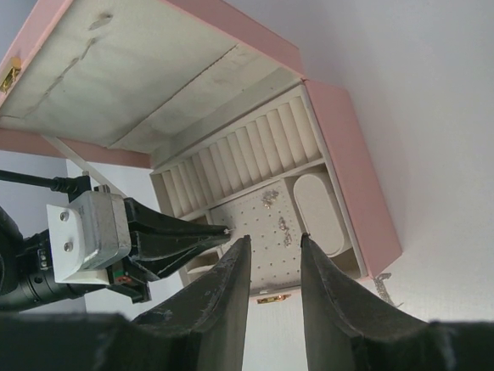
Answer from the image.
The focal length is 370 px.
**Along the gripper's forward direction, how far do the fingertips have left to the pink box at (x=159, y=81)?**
0.180 m.

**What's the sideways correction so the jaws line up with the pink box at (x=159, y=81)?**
Left: 0.094 m.

